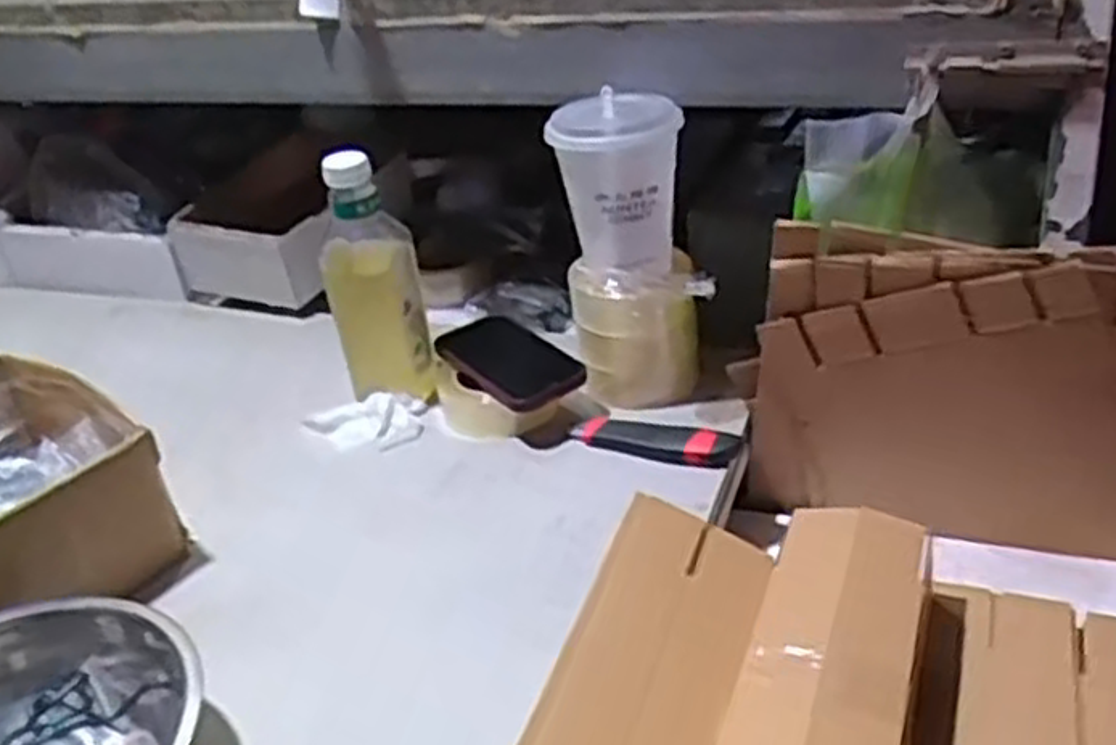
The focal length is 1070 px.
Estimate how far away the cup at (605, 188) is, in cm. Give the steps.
Endpoints: (608, 86), (608, 267)
Real span ≈ 15.7 cm
Span in the image = 267 - 86 = 181 px
Depth = focal length * real span / span in the image = 1070 * 15.7 / 181 = 92.8 cm
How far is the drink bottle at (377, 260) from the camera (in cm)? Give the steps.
Endpoints: (349, 149), (390, 394)
Real span ≈ 23.0 cm
Span in the image = sqrt((390 - 349)^2 + (394 - 149)^2) = 248 px
Depth = focal length * real span / span in the image = 1070 * 23.0 / 248 = 99.2 cm
